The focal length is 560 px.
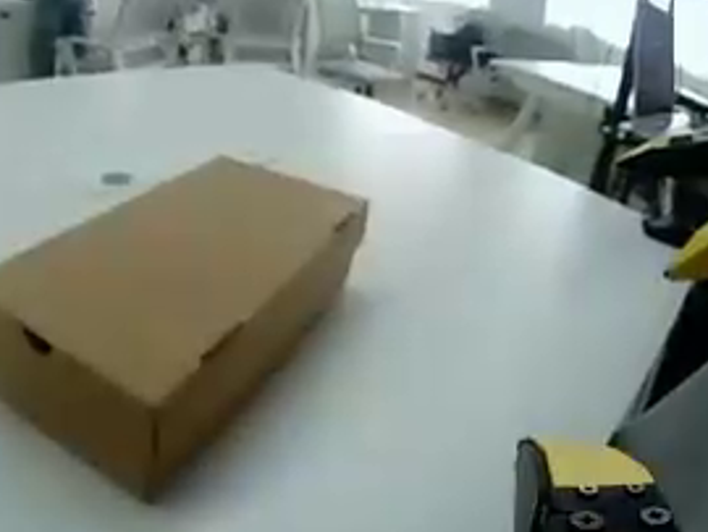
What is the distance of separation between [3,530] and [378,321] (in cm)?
34.4

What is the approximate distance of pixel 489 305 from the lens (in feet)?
1.809

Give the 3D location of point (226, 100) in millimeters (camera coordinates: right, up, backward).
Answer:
(-241, 323, -1035)

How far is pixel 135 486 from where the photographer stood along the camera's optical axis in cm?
28.0

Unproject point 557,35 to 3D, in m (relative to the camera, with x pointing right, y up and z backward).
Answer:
(1.913, 1.914, -4.415)

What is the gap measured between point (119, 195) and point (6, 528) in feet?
1.455

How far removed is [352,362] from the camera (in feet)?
1.438

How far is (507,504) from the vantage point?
1.118 ft

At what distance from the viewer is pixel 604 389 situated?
0.464m

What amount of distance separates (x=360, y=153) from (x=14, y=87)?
70.9 cm

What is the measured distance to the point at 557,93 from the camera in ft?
7.484

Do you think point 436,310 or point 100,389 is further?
point 436,310

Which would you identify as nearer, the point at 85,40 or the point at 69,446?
the point at 69,446

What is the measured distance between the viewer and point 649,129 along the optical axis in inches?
40.29

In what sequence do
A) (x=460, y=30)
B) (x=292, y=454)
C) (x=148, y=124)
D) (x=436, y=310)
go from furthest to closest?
(x=460, y=30) > (x=148, y=124) > (x=436, y=310) > (x=292, y=454)

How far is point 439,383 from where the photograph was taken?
1.427 ft

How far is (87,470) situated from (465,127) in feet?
12.686

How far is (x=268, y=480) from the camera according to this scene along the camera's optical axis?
32.3 centimetres

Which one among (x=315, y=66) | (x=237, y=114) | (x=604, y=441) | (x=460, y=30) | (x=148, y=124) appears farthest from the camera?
(x=460, y=30)

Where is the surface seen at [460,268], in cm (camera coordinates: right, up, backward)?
(11.7, -0.4, -60.5)

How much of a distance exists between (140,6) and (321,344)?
293.6 cm

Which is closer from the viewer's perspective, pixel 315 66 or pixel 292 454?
pixel 292 454

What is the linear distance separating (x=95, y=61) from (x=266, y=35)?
99.6cm
